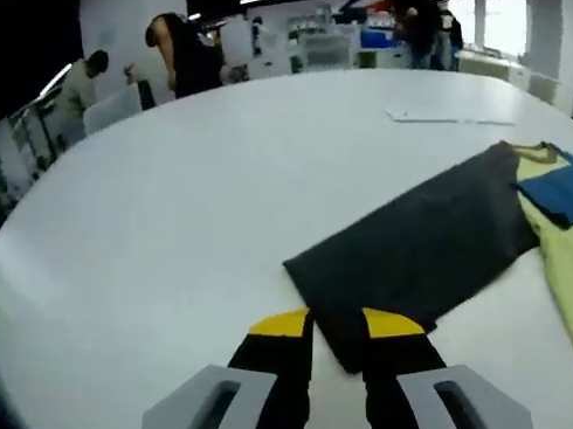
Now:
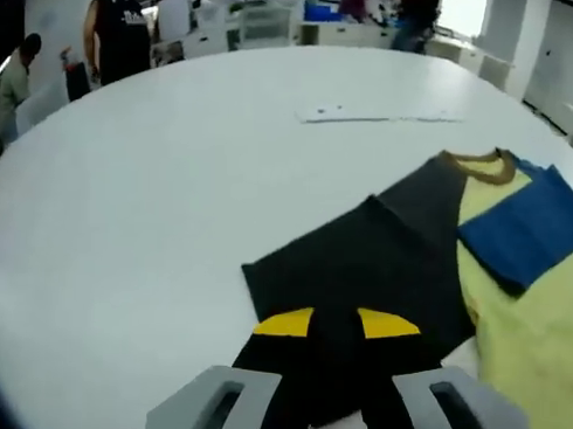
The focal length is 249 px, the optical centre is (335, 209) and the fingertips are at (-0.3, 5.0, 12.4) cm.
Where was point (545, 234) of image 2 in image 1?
out of view
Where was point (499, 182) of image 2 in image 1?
[546, 162]
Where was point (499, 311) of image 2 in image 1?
[554, 234]
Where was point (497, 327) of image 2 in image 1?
[553, 244]
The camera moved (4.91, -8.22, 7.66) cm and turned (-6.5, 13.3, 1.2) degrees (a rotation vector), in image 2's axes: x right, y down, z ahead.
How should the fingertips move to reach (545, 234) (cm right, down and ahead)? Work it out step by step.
Match in image 1: out of view, so can't triangulate
Estimated depth ≈ 21.0 cm
Right of the camera ≈ 24.3 cm
Down from the camera ≈ 2.9 cm
Offset = (right, down, depth) − fingertips = (24.3, 2.9, 21.0) − (-0.3, 5.0, 12.4) = (24.6, -2.1, 8.6) cm
Would the fingertips close on that exact spot? no
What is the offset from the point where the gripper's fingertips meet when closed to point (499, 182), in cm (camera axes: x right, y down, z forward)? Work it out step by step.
Match in image 1: (546, 162)
Lens distortion: too large to triangulate
Estimated depth ≈ 26.1 cm
Right of the camera ≈ 20.6 cm
Down from the camera ≈ -3.3 cm
Offset = (right, down, depth) − fingertips = (20.6, -3.3, 26.1) − (-0.3, 5.0, 12.4) = (20.9, -8.3, 13.7) cm
Would the fingertips close on that exact spot? no
